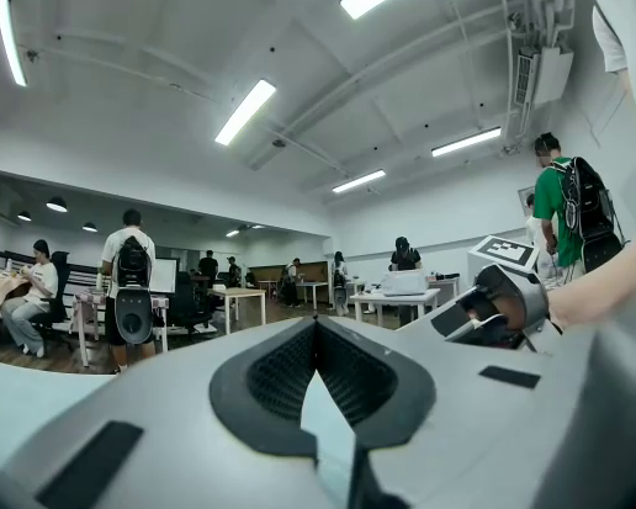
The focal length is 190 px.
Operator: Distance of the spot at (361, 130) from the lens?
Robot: about 287.4 centimeters
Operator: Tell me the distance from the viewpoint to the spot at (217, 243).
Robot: about 544.1 centimeters
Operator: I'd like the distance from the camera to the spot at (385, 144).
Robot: about 326.0 centimeters
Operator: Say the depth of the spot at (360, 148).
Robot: about 337.9 centimeters
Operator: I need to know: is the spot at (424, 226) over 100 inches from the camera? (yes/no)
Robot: yes
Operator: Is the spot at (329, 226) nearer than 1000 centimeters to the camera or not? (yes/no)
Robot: yes
